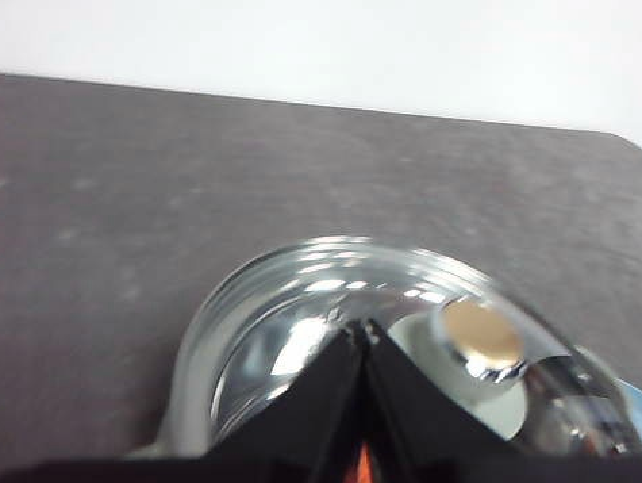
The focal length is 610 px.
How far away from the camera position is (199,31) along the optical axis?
70.3cm

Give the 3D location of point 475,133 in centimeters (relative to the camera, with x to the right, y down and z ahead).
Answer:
(23.6, -16.6, 92.1)

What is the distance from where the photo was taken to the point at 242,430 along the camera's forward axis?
88mm

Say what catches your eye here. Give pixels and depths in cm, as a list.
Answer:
- lid [323,324]: 36.3 cm
- knob [480,337]: 25.3 cm

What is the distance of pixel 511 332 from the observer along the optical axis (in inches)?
10.30

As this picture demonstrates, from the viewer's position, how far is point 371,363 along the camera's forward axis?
0.358 feet

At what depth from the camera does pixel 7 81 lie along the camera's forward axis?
67.0 centimetres

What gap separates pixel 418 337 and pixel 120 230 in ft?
1.148

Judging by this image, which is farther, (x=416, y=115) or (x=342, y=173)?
(x=416, y=115)

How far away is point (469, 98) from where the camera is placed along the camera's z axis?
888 millimetres

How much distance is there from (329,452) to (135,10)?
672 mm

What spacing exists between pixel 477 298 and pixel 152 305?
249 mm

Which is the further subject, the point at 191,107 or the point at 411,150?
the point at 411,150

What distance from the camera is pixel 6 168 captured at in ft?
1.850

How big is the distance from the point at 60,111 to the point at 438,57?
1.564 ft

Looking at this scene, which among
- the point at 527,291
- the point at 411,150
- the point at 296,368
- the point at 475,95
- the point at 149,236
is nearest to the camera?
the point at 296,368

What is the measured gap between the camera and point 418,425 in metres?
0.087

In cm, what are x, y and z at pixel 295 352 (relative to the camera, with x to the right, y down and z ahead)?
(-1.4, 6.2, 35.0)
